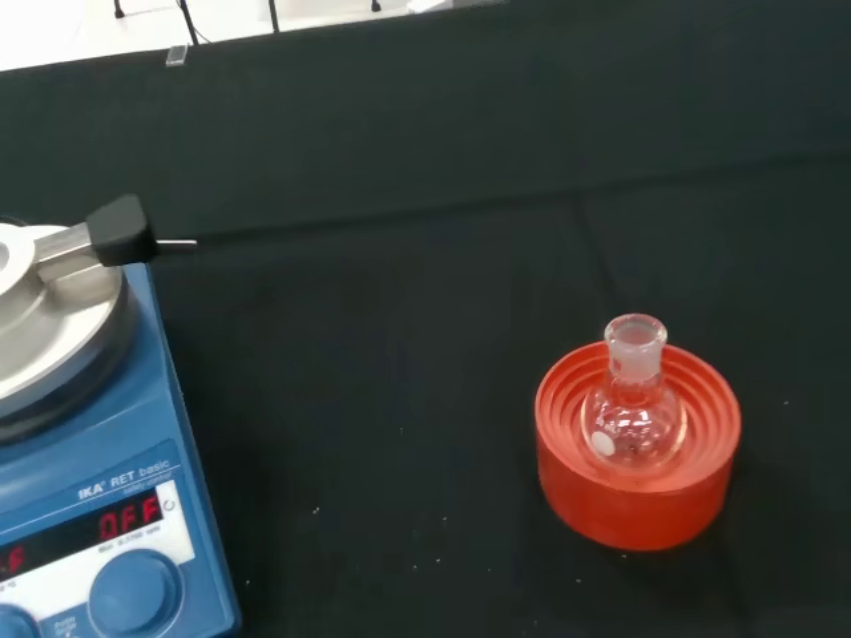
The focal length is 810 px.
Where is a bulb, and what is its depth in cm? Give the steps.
Pixel: (633, 415)
Edges: (616, 319), (641, 468)
Apparent span = √((641 - 616)² + (468 - 319)²) = 151 px
Real span ≈ 7.1 cm
Distance = focal length × real span / apparent span = 810 × 7.1 / 151 = 38.1 cm
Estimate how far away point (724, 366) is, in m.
0.47
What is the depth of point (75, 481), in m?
0.39
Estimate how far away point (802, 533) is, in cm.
39.1
